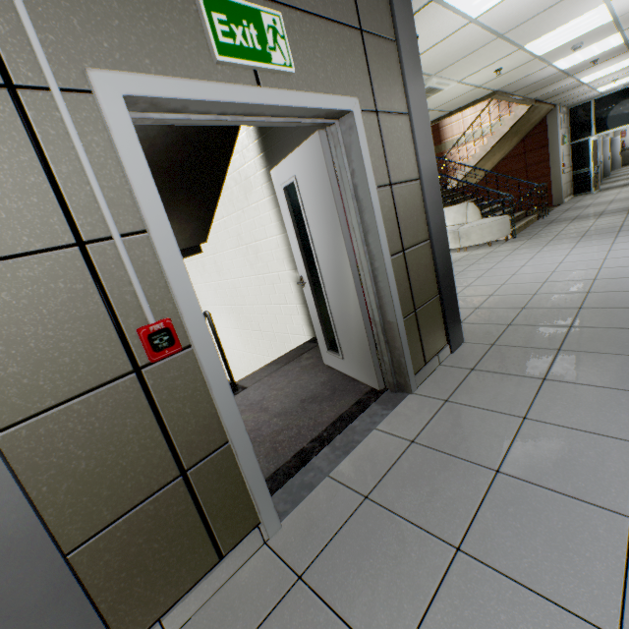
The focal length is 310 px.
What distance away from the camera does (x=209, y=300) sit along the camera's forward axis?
6688 millimetres

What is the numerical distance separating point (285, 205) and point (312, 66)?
1287 mm

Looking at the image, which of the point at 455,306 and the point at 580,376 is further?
the point at 455,306

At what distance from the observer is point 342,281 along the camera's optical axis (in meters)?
2.60

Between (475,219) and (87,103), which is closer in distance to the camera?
(87,103)

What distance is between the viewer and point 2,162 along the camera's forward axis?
979mm

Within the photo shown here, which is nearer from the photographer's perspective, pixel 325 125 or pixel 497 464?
pixel 497 464

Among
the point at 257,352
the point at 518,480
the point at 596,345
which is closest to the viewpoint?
the point at 518,480

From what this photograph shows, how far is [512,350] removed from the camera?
109 inches

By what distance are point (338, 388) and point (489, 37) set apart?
5.20 meters

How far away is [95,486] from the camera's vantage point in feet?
3.78

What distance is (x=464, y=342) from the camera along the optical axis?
10.4ft

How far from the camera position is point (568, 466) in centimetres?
158

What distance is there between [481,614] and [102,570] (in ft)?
4.56

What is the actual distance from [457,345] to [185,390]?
2.60 metres

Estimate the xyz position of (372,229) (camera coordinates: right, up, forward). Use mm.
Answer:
(417, 606, 2240)

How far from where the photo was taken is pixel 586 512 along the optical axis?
1357mm

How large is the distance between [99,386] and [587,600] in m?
1.88

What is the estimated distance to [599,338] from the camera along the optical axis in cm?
259

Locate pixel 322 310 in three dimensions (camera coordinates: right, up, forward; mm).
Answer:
(84, 45, 3166)

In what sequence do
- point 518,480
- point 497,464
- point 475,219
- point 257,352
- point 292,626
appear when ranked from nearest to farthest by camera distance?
point 292,626, point 518,480, point 497,464, point 257,352, point 475,219

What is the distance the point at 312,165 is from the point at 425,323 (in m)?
1.59

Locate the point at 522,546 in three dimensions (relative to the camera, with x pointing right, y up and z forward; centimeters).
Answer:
(86, -96, 130)
